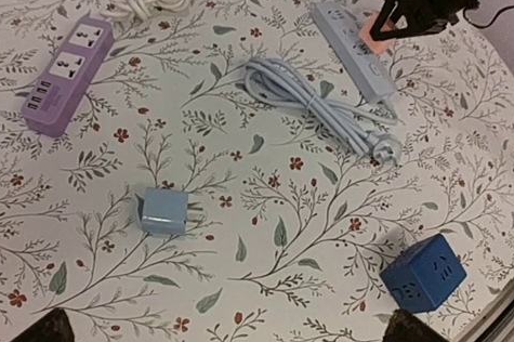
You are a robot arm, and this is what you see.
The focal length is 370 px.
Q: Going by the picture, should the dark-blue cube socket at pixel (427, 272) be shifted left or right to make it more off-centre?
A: Right
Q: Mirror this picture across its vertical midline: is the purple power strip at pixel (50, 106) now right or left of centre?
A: Right
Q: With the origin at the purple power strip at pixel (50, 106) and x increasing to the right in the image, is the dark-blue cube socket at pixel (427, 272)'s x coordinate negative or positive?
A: Positive
